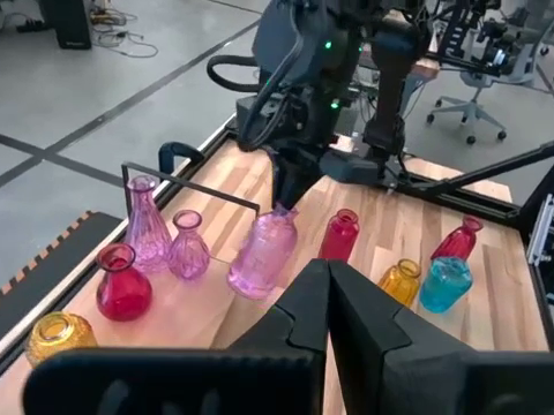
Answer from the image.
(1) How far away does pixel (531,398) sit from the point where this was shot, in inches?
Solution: Somewhere near 1.4 in.
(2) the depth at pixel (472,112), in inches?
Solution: 128.0 in, roughly.
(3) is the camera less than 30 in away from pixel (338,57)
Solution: yes
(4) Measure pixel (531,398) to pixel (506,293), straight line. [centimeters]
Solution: Looks like 77.4 cm.
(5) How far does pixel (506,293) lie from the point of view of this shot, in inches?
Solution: The depth is 26.7 in.
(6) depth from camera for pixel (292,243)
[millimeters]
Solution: It's roughly 437 mm from the lens.
